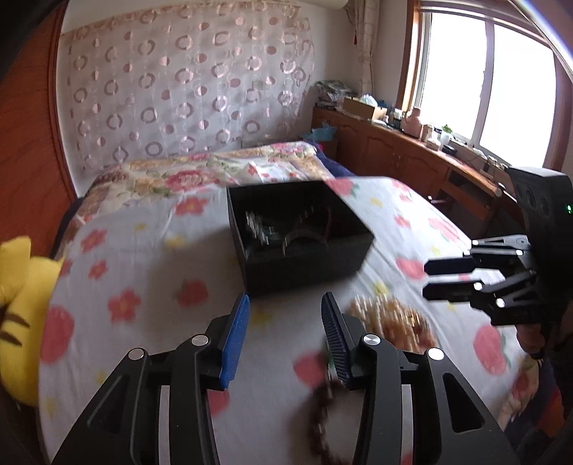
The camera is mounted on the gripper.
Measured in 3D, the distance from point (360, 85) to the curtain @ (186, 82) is 62.9in.
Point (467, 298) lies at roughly 4.8in from the camera.
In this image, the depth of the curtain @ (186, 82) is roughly 52.3in.
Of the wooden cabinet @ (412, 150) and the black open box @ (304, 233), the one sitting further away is the wooden cabinet.
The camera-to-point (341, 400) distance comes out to 5.4in.
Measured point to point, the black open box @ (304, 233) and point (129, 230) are 9.8in apart.
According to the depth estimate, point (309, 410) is 5.1in from the camera.
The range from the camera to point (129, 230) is 10.2in.
